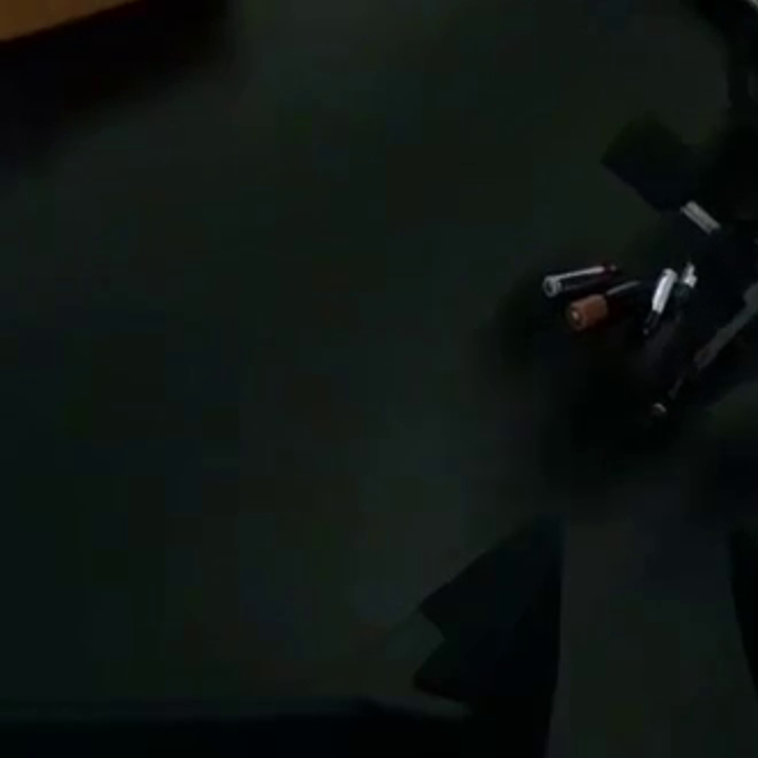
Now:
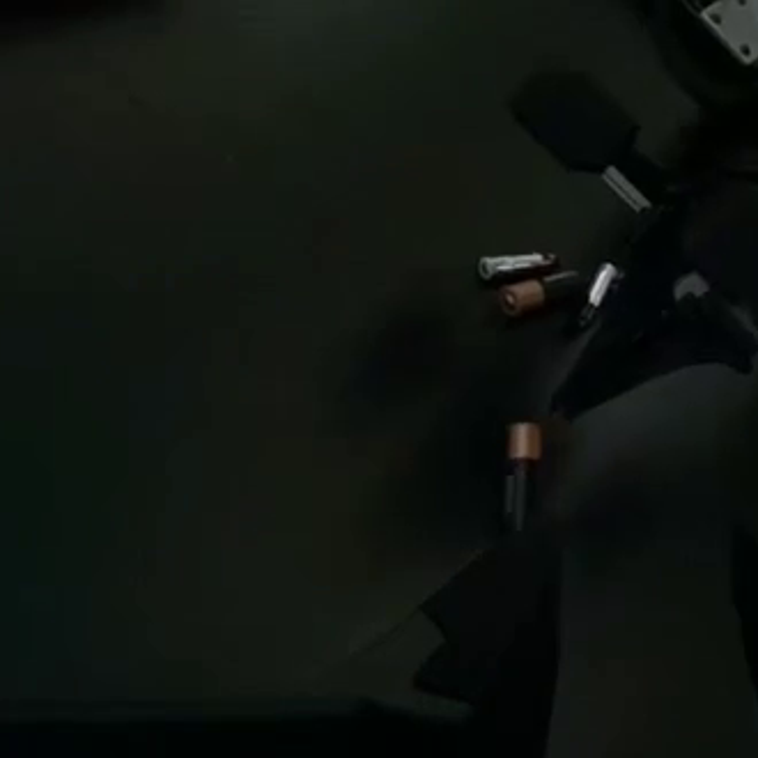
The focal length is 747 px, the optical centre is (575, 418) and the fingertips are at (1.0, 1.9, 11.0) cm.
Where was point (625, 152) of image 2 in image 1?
[702, 188]
